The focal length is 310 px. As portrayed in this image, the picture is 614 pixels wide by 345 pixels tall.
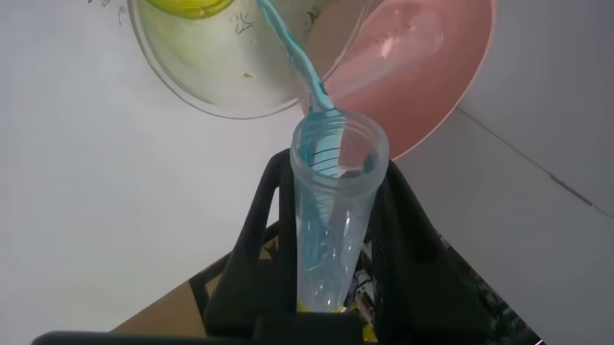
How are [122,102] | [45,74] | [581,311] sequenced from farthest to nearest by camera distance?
[581,311]
[122,102]
[45,74]

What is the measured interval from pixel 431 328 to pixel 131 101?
211mm

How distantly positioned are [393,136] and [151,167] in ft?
0.678

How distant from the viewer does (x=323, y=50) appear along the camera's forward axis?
0.614ft

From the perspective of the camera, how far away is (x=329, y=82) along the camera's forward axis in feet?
0.872

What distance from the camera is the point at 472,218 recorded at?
1.691 ft

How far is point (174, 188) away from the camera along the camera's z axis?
0.271m

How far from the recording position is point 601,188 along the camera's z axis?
0.294m

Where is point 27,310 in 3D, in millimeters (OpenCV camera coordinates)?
(-253, 122, 281)

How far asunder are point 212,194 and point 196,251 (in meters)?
0.093

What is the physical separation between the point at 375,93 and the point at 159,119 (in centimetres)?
18.3

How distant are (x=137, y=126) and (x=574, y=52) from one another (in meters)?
0.334

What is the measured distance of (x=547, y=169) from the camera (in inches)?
13.33

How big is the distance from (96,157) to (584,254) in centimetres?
50.3

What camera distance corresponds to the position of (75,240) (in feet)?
0.836

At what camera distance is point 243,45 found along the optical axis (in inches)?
8.40

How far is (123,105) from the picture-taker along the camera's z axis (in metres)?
0.200

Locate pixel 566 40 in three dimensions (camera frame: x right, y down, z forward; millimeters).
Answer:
(205, -106, 242)

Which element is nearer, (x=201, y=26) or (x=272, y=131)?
(x=201, y=26)

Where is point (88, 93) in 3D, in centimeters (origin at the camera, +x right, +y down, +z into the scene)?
(-13.0, -5.0, 18.5)

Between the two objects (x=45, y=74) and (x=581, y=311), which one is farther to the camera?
(x=581, y=311)

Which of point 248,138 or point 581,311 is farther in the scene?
point 581,311

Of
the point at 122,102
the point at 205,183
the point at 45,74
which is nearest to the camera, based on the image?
the point at 45,74
